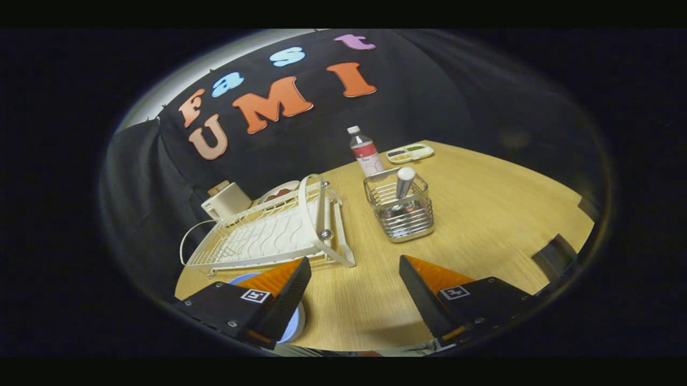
[request] Checking: how far is the small tray at 409,154 from pixel 483,244?
[reply] around 41.1 cm
[request] Work out how far the bottle at 364,150 is from the dish rack at 268,233.
[reply] around 30.2 cm
[request] I need the actual distance from the wooden table at 483,214 to pixel 454,217, not the on-screen one.
[reply] around 5.1 cm
[request] Can you tell how far pixel 209,295 is from the camera?
[reply] around 7.8 cm
[request] How far away from the viewer does the dish rack at 268,233 sit?
[reply] around 43.7 cm
[request] Depth to the wooden table at 483,214, please.
[reply] around 22.7 cm
[request] Report the depth value at the bottle at 364,150.
[reply] around 44.0 cm
[request] How far does the small tray at 409,154 lie from the point of view of this shot?
[reply] around 51.5 cm
